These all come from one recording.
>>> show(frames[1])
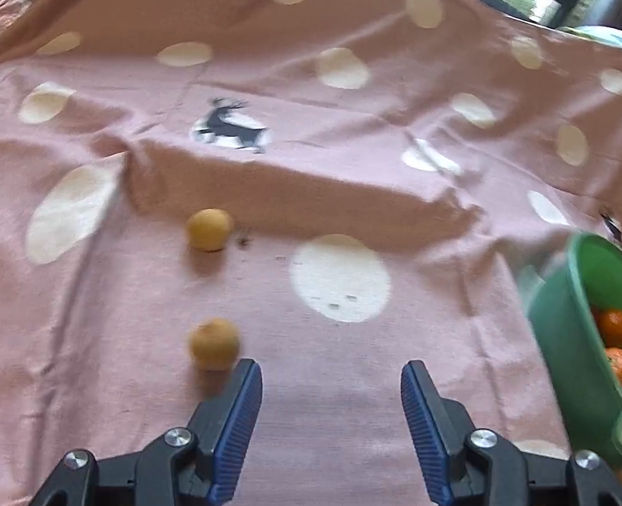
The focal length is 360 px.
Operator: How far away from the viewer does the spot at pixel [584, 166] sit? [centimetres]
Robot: about 45.6 centimeters
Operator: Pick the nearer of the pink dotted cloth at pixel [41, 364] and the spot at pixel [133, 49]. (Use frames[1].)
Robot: the pink dotted cloth at pixel [41, 364]
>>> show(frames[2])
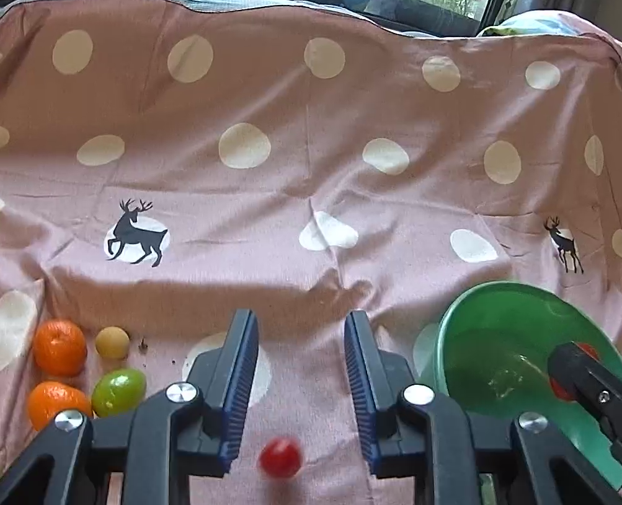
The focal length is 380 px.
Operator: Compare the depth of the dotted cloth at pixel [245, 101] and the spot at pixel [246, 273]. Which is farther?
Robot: the dotted cloth at pixel [245, 101]
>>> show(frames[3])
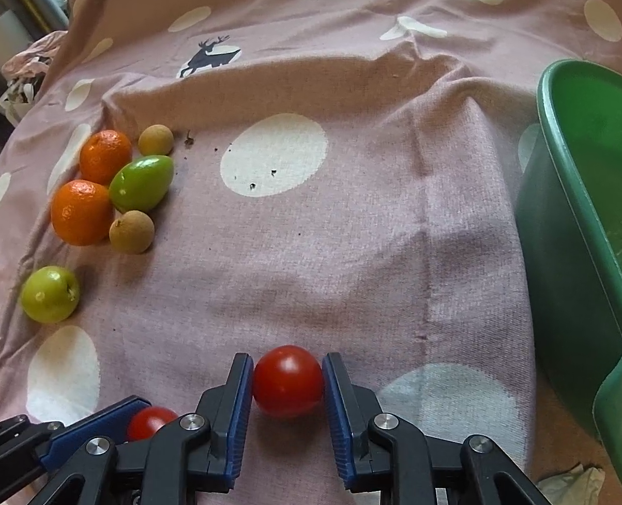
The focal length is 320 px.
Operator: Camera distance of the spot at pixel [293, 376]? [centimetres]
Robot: about 10.4 centimeters
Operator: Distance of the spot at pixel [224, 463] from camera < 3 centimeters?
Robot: no
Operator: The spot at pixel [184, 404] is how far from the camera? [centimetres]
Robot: about 12.6 centimeters
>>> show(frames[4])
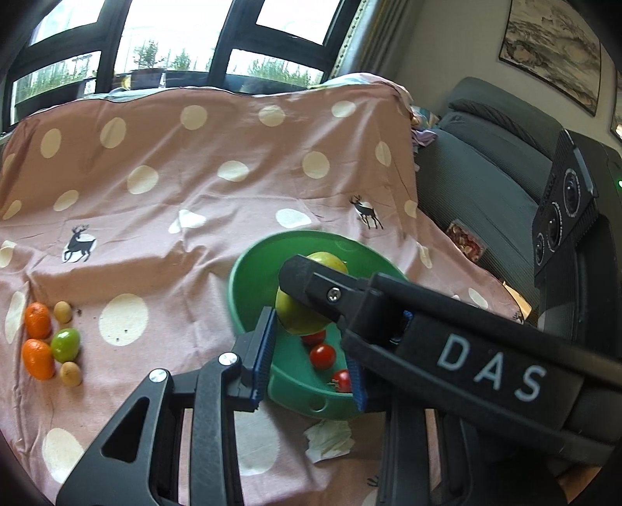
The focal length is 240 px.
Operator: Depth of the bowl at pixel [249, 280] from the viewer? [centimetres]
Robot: about 24.5 centimeters
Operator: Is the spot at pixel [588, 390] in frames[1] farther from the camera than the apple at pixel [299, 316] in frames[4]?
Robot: yes
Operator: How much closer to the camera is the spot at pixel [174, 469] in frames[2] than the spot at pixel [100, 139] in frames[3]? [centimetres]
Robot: 12.8 centimeters
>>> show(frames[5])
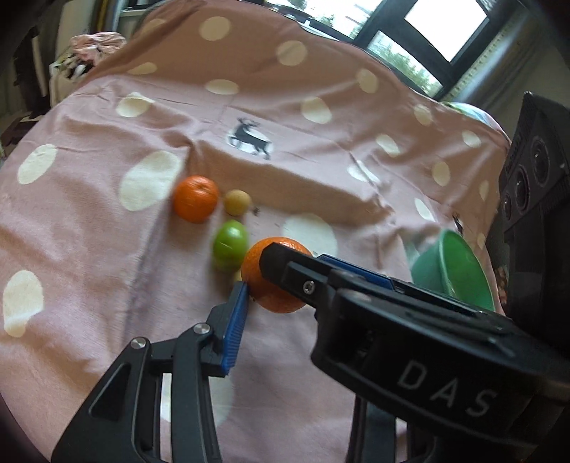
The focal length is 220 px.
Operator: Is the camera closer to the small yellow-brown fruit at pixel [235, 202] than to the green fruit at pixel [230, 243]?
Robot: no
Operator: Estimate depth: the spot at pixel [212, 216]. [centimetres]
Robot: about 20.7 centimeters
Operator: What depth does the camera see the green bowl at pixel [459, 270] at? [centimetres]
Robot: about 29.4 centimeters
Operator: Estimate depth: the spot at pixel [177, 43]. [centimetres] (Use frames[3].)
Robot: about 31.0 centimeters
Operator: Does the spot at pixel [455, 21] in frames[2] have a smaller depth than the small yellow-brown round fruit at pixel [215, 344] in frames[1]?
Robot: no
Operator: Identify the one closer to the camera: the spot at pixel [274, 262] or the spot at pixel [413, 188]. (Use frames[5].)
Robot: the spot at pixel [274, 262]
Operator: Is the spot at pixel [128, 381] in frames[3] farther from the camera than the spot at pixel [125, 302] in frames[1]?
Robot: no
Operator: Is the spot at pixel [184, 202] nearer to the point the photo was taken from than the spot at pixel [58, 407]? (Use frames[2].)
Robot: no
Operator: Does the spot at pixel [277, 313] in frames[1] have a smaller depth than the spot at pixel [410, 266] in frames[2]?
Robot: yes
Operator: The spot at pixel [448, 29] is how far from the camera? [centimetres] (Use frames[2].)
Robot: about 119.9 centimeters
